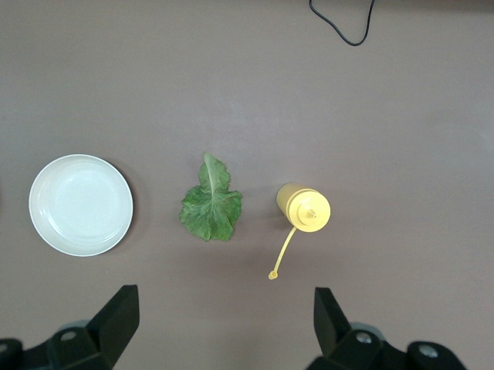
[request] If I tell someone standing where the camera is to look right of the yellow squeeze bottle at 304,206 to find the green lettuce leaf at 211,210, is that correct advice?
Options: no | yes
[reply] no
[request] To slide the green lettuce leaf at 211,210 horizontally in the image until it touches the yellow squeeze bottle at 304,206, which way does the green lettuce leaf at 211,210 move, left or right?
Options: left | right
[reply] right
